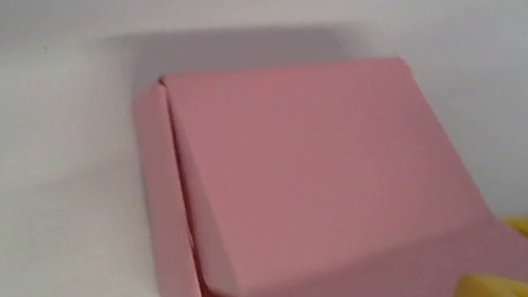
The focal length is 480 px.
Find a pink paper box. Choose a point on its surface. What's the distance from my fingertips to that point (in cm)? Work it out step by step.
Where the fingertips would meet: at (229, 296), depth ~ 9.3 cm
Pink paper box: at (293, 178), depth ~ 20.4 cm
Forward = object depth - fingertip depth = 20.4 - 9.3 = 11.1 cm
Right of the fingertips ~ 2.9 cm
Down from the fingertips ~ -0.9 cm
Straight-line distance = sqrt(forward**2 + right**2 + down**2) = sqrt(11.1**2 + 2.9**2 + (-0.9)**2) = 11.5 cm
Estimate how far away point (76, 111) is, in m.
0.231
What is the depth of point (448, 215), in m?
0.230
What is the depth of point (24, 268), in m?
0.212
